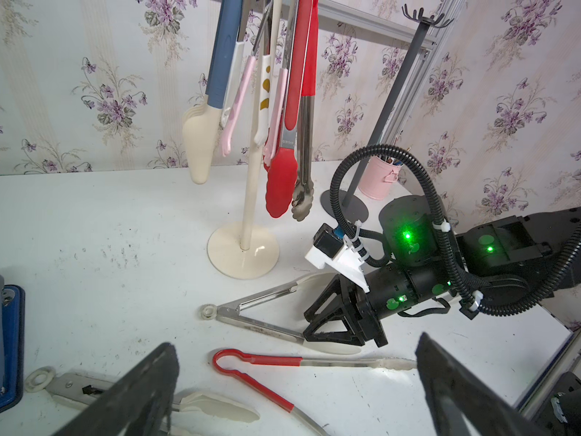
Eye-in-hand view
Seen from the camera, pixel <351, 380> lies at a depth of 362 mm.
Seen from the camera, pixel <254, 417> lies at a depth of 303 mm.
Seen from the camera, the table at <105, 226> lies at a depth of 455 mm.
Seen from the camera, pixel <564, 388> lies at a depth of 419 mm.
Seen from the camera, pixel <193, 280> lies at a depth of 420 mm.
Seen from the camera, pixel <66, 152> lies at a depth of 522 mm.
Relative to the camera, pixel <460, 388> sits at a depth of 70 mm.
